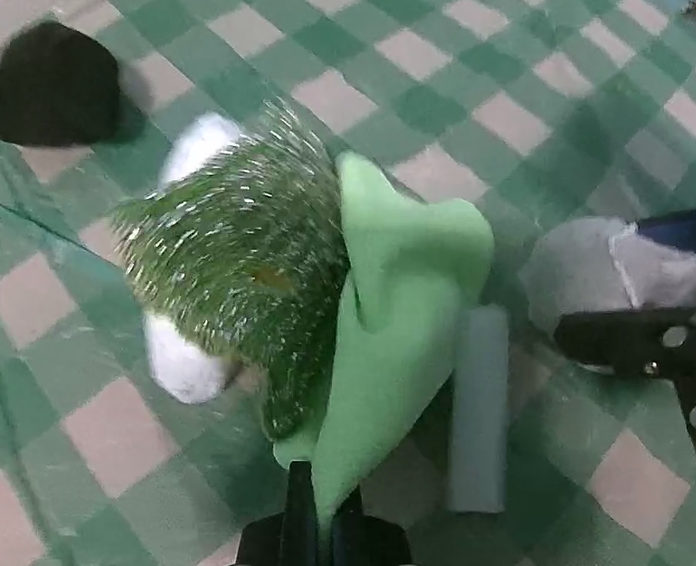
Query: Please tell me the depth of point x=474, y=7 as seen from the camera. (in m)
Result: Approx. 0.281 m.
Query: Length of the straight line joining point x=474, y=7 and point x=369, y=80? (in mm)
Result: Approx. 103 mm.
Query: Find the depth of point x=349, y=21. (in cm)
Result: Approx. 26.4 cm.
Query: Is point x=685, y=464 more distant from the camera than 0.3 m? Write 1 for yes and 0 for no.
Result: 0
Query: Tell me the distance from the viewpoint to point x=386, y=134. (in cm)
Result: Approx. 23.2 cm.
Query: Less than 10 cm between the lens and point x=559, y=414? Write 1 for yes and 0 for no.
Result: 0
